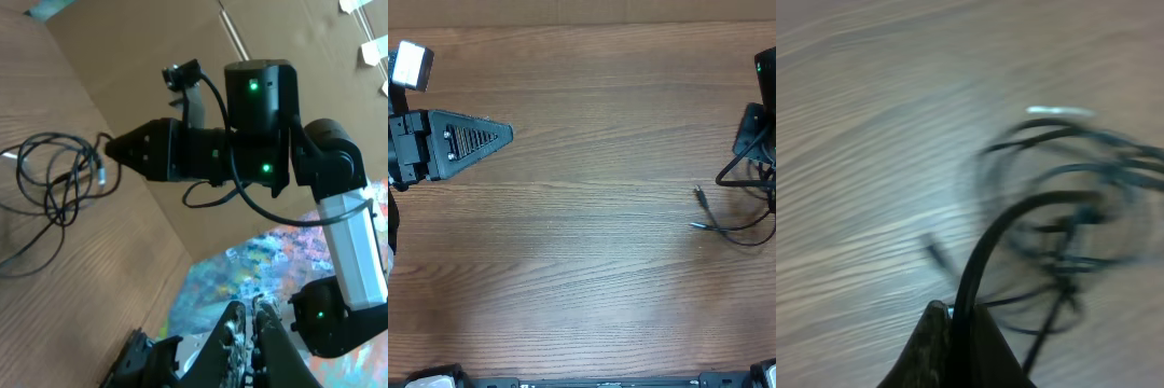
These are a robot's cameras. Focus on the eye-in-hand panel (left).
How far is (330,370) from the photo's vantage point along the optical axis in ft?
3.913

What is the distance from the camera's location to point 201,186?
106.6 centimetres

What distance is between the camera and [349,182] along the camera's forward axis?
0.341 m

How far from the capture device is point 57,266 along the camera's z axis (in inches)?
26.45

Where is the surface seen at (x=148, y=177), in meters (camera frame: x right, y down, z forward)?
(-0.046, -0.018, 0.390)

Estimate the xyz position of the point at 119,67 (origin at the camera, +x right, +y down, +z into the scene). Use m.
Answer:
(-0.202, -0.352, 1.020)

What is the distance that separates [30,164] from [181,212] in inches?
18.84

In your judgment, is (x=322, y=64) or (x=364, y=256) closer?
(x=364, y=256)

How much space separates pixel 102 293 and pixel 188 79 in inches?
19.87

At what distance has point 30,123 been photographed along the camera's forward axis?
792 mm

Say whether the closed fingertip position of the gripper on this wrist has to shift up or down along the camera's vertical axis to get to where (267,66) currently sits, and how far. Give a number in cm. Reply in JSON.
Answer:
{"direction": "up", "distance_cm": 15.5}

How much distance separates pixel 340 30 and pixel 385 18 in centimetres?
11.3

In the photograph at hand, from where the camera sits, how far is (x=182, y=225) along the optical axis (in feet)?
3.684

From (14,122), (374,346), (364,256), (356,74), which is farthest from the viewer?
(374,346)

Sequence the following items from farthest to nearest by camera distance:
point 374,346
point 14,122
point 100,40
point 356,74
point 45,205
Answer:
point 374,346
point 100,40
point 356,74
point 14,122
point 45,205

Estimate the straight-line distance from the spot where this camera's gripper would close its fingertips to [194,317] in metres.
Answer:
1.211

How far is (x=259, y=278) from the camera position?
114.0 centimetres

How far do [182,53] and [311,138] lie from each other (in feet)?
2.338

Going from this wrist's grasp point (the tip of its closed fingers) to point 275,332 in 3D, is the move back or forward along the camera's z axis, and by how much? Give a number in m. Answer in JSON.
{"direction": "back", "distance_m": 0.023}

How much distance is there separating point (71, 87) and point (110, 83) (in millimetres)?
102

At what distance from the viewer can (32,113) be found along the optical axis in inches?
32.05

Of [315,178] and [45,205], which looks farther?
[45,205]

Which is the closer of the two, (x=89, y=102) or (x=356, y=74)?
(x=356, y=74)

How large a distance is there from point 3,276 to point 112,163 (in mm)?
466

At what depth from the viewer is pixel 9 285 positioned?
0.579 meters

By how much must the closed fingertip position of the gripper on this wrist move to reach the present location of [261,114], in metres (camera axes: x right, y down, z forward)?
(0.050, -0.111, 0.240)

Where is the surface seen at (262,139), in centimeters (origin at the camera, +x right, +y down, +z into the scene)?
(7.0, -5.6, 35.2)
